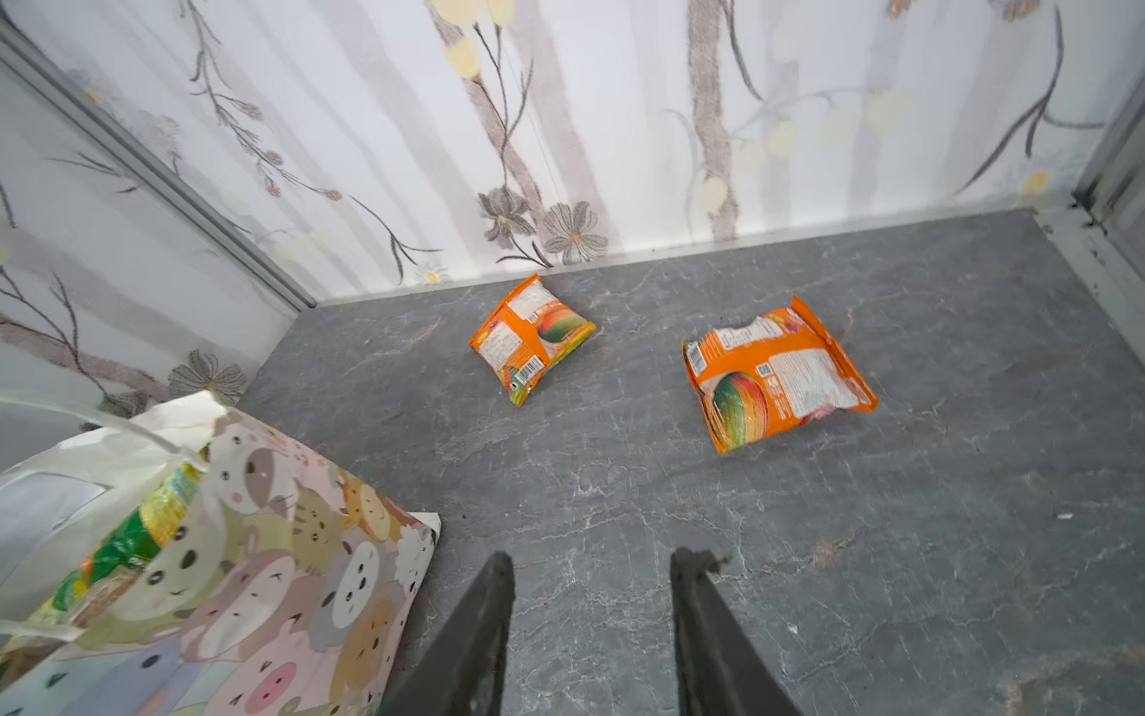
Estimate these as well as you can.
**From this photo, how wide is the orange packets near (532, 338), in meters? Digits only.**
0.119

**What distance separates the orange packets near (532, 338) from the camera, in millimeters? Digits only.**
504

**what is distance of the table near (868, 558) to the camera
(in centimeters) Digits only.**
30.4

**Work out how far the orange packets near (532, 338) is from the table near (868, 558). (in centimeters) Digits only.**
37.7

